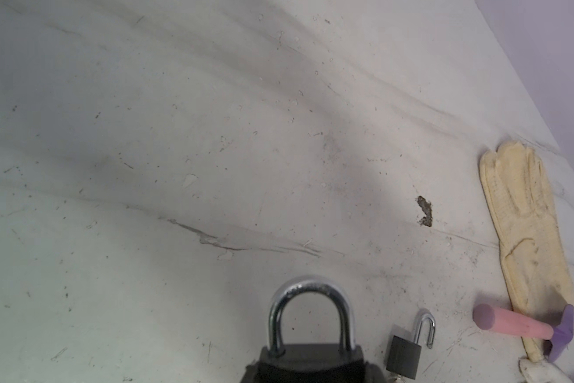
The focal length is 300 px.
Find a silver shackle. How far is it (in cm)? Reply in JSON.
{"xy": [282, 296], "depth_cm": 9.1}
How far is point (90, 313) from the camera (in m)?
0.175
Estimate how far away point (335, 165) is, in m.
0.265
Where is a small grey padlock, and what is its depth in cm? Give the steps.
Position in the image: (405, 351)
Edges: (395, 373), (429, 312)
Apparent size = √((429 - 395)² + (373 - 312)²) = 70 px
Actual size ≈ 6.5 cm
Distance = focal length × actual size / apparent size = 300 × 6.5 / 70 = 27.9 cm
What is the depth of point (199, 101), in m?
0.217
